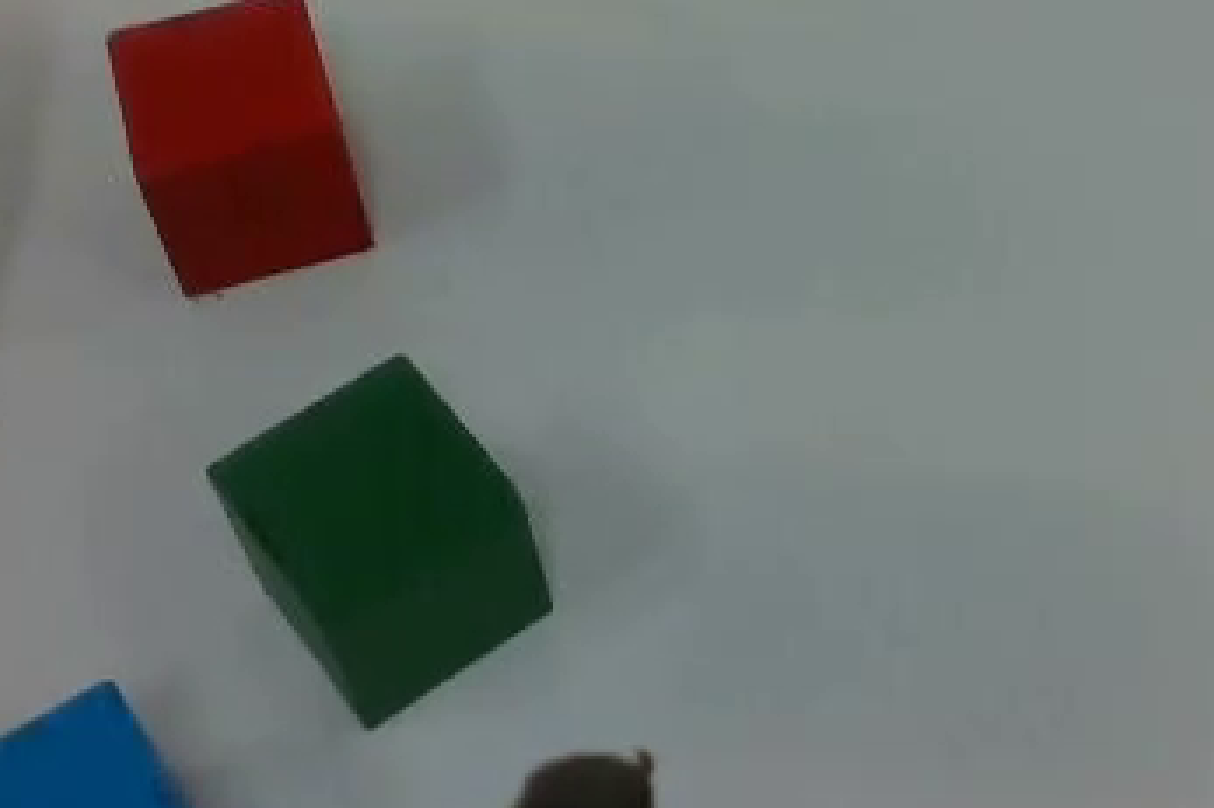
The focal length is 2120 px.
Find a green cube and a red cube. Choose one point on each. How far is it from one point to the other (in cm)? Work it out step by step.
Green cube: at (379, 526), depth: about 43.6 cm
Red cube: at (239, 145), depth: about 50.1 cm
Difference in the image plane: about 9.4 cm
Depth difference = 50.1 - 43.6 = 6.5 cm
Total distance = sqrt(difference in the image plane^2 + depth difference^2) = sqrt(9.4^2 + 6.5^2) = 11.4 cm
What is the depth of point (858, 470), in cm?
49.7
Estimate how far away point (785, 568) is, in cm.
48.2
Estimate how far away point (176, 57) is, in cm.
51.8
